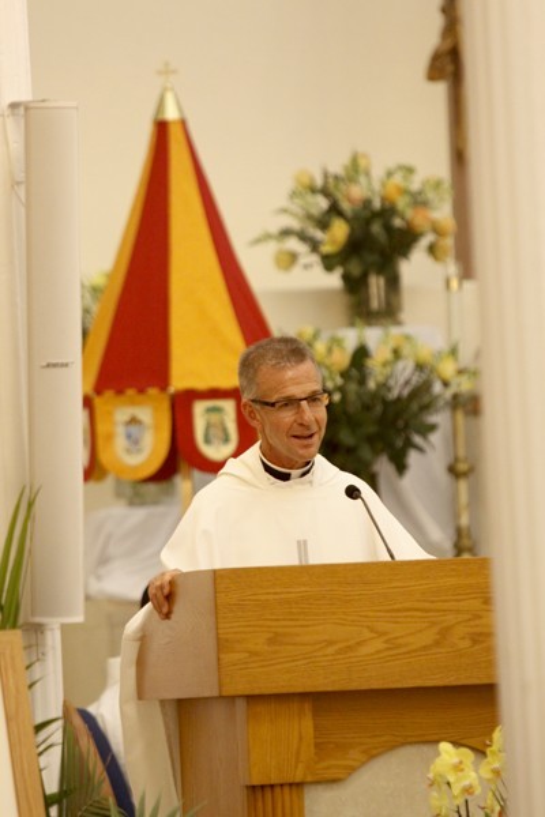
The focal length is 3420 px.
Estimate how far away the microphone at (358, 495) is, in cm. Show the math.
Edge pixels: (345, 487), (396, 559)
Actual size across the line of sight ≈ 24.0 cm
Apparent size = √((396 - 345)² + (559 - 487)²) = 88 px
Depth = focal length × actual size / apparent size = 3420 × 24.0 / 88 = 932.7 cm
